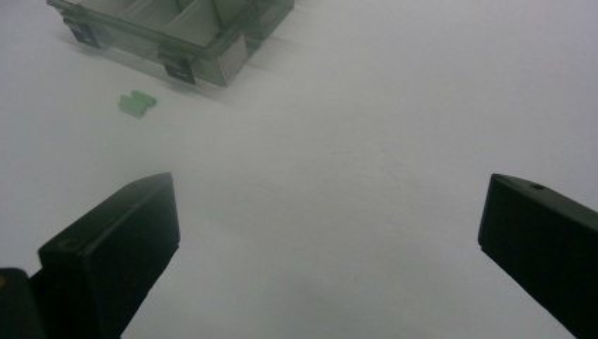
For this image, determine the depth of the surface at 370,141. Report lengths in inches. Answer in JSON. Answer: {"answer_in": 8.8}
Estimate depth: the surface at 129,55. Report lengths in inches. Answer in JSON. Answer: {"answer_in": 11.4}
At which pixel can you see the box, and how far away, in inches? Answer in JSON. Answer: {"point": [191, 28], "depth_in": 10.1}
